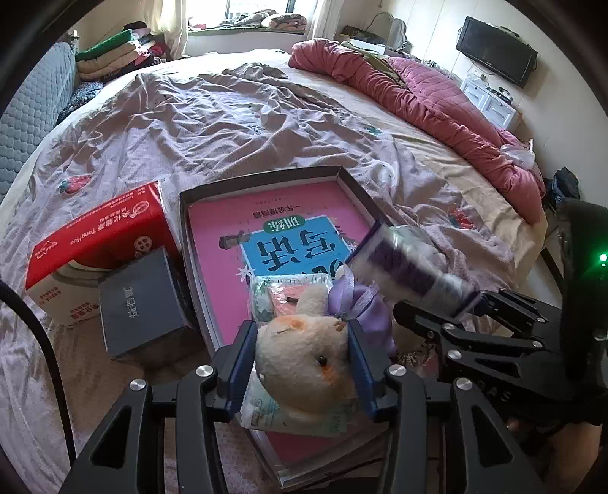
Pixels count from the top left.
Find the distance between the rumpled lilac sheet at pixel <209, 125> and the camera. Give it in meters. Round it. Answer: Around 0.39 m
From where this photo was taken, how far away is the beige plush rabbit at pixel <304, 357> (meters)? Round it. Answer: Around 0.10 m
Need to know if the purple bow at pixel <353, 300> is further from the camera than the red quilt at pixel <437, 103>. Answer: No
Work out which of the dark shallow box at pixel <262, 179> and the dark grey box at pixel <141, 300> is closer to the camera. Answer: The dark grey box
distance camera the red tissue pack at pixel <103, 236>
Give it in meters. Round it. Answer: Around 0.14 m
